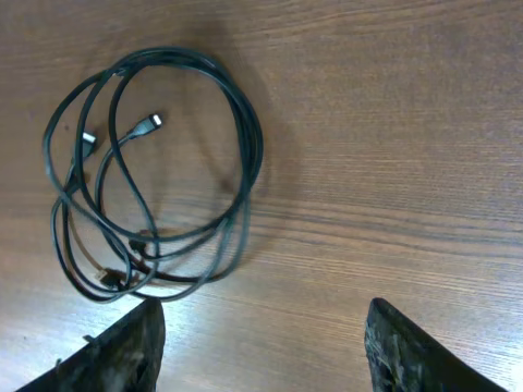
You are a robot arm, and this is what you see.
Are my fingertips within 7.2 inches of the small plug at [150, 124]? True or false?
False.
